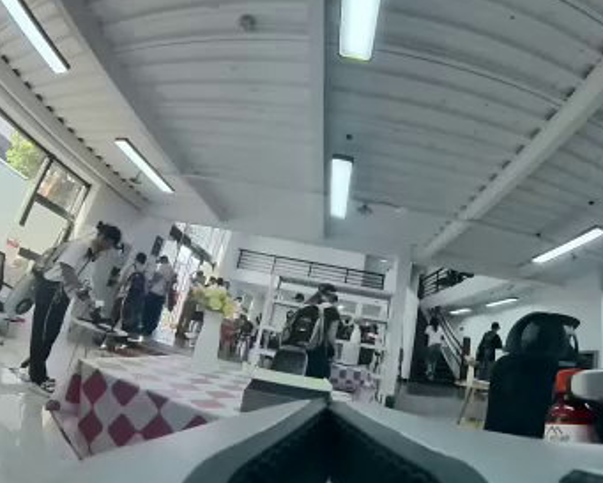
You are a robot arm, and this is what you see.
**Tell me by how much the spot at pixel (138, 124) is farther from the camera than the spot at pixel (191, 43).**
78 cm.

**Tell me by how much the spot at pixel (425, 400) is farther from the camera than the spot at pixel (241, 76).**
162 cm.

**Tell me by how much the spot at pixel (188, 216) is farther from the camera than the spot at pixel (455, 234).**
112 cm.

**How far from the camera would you say the spot at pixel (144, 204) is?**
463 cm.

